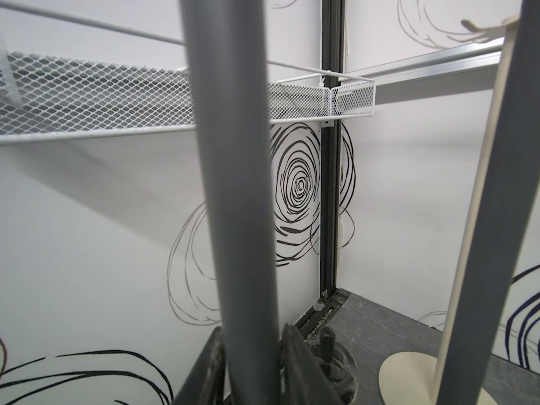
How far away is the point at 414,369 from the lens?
352mm

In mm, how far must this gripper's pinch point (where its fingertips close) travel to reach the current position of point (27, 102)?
189

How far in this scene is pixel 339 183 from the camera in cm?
50.9

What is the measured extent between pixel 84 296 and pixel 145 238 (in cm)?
7.1

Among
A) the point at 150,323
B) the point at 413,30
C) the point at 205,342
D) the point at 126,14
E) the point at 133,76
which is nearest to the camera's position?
the point at 133,76

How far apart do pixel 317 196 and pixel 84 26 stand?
435 mm

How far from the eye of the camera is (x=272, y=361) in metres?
0.072

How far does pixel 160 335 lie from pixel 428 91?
521 mm

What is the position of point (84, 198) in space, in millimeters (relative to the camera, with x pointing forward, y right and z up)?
(192, -168, 3)

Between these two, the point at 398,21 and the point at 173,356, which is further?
the point at 398,21

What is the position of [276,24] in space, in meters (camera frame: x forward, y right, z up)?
(0.338, 0.008, 0.246)

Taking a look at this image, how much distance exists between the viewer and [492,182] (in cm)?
12.3

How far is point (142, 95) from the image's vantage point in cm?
18.2

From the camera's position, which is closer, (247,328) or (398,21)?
(247,328)

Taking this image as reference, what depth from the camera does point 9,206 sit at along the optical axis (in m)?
0.158

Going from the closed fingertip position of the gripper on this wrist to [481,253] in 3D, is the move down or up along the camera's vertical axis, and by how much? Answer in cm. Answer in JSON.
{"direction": "up", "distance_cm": 2.5}

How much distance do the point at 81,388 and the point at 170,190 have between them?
20.5 cm

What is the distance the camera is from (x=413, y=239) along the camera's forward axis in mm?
452

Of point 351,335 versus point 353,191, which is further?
point 353,191

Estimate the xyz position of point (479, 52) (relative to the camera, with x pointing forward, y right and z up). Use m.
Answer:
(0.318, 0.271, 0.184)

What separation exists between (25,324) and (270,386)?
0.231 m

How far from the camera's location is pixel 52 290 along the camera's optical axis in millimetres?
183

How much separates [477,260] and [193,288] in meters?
0.281

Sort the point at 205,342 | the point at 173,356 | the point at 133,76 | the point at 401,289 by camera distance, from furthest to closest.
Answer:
1. the point at 401,289
2. the point at 205,342
3. the point at 173,356
4. the point at 133,76

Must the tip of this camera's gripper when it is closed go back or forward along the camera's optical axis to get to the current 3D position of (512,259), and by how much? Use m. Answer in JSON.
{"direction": "forward", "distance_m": 0.032}

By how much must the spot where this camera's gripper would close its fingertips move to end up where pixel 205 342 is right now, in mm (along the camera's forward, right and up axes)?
(225, -87, -139)

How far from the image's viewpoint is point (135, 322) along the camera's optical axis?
24.1 centimetres
